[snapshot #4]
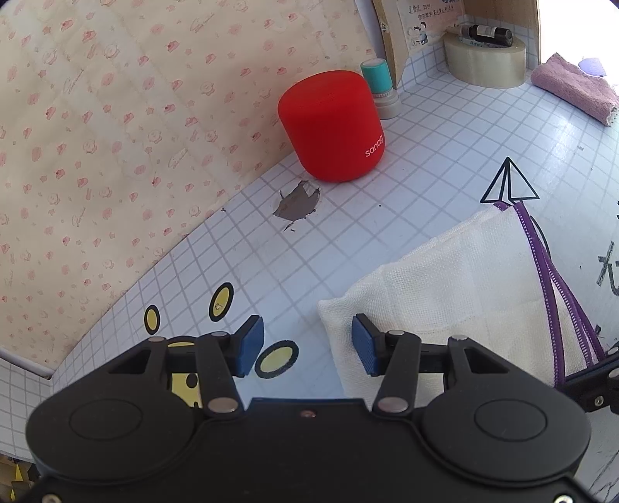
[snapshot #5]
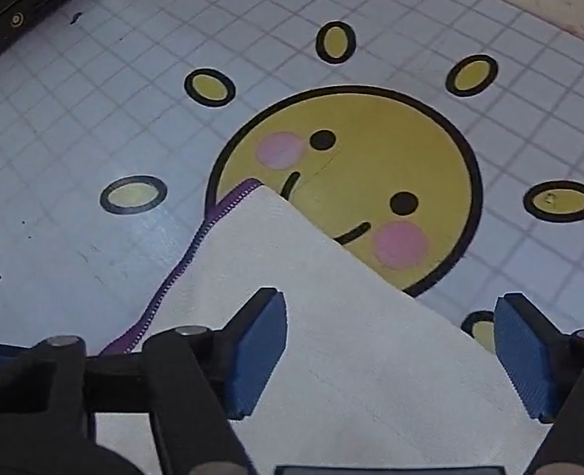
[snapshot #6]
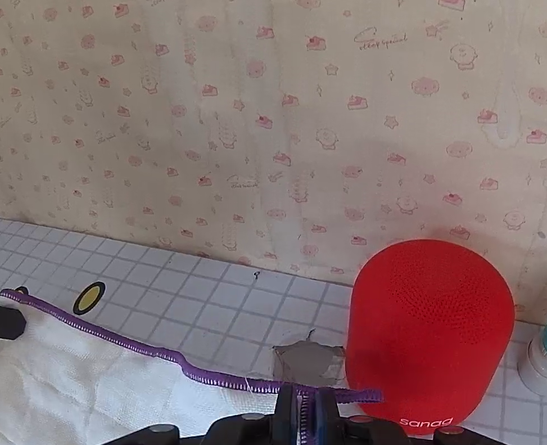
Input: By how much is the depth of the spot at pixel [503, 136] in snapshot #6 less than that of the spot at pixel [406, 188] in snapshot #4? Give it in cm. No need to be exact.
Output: 4 cm
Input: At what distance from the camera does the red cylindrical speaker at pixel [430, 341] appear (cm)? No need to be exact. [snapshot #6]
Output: 15 cm
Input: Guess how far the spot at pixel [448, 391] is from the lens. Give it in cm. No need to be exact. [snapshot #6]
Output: 16 cm
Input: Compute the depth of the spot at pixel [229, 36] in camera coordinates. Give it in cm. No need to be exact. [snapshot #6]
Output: 20 cm
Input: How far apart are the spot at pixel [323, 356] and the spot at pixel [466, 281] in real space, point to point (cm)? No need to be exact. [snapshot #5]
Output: 6 cm
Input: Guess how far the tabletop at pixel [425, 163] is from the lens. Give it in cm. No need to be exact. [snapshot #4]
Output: 22 cm
